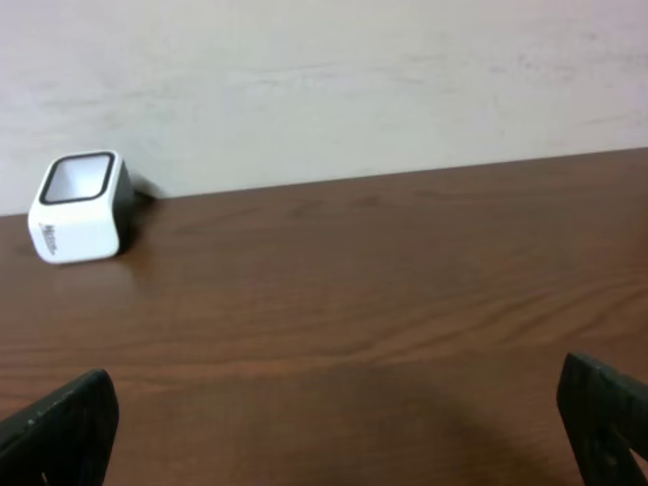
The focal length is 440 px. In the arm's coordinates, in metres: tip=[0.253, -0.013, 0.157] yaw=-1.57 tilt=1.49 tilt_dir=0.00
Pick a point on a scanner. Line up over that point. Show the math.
Scanner: pixel (80, 207)
Where the gripper would land: below the image
Offset right in the image: about -0.265 m
Offset up in the image: about 0.343 m
Image right, in the arm's axes = (cos(yaw), sin(yaw)) = (cos(-1.57), sin(-1.57)) = (0.001, -1.000)
Image up, in the arm's axes = (-sin(yaw), cos(yaw)) = (1.000, 0.001)
Move = offset right * image right + offset up * image up = -0.265 * (0.001, -1.000) + 0.343 * (1.000, 0.001) = (0.343, 0.265) m
Goal = tip + move = (0.253, -0.013) + (0.343, 0.265) = (0.596, 0.252) m
Distance to move = sqrt(0.343^2 + 0.265^2) = 0.433 m
Lined up before moving (within 0.02 m)? 0.433 >= 0.02, so no
